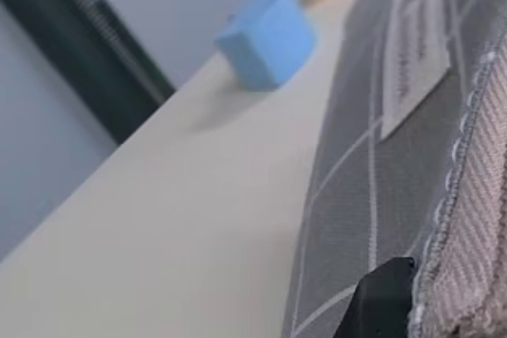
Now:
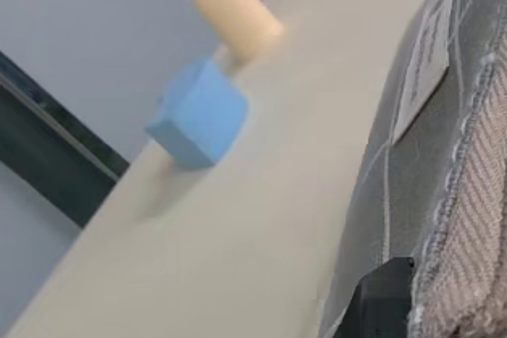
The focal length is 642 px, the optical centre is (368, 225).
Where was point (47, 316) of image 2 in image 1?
[88, 206]
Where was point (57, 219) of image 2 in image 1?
[95, 129]
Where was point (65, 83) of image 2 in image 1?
out of view
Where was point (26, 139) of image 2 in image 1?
[80, 44]
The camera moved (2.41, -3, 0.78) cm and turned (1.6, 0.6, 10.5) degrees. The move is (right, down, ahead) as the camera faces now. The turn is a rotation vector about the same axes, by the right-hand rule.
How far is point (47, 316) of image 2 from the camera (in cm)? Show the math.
Same point in image 1: (88, 206)
Lens distortion: small
Corrected for the turn = (88, 206) rotated by (-1.6, -0.6, -10.5) degrees = (83, 276)
Parallax in y = 276 - 316 = -40 px
Pixels from centre = 276 - 225 = 51 px
Depth = (focal length · move down - pixels from centre · move ahead) / parallax = (642 · (-3) - 51 · 0.78) / (-40) = (-1926 - 39.78) / (-40) = -1965.78 / (-40) = 49.1 cm
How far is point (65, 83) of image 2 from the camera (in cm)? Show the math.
Same point in image 1: out of view, so can't triangulate
Depth ≈ 84.3 cm
